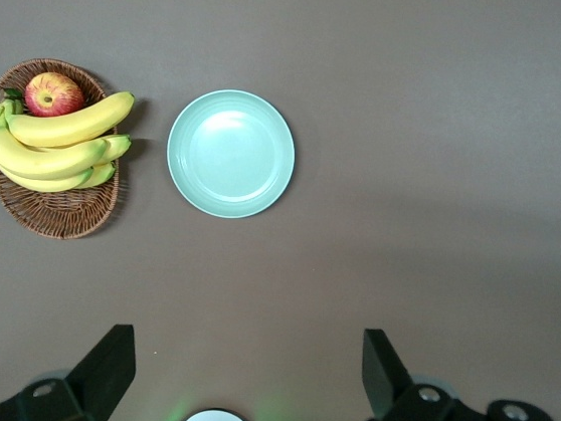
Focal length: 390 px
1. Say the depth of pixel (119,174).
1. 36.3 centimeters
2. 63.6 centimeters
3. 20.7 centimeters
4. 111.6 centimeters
2
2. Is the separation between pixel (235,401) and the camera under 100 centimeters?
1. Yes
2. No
1
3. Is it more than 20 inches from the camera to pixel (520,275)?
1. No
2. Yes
2
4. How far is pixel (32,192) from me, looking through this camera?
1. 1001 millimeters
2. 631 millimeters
2
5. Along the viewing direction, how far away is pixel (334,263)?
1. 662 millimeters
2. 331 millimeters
1
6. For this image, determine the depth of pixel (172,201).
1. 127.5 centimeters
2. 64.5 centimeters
2
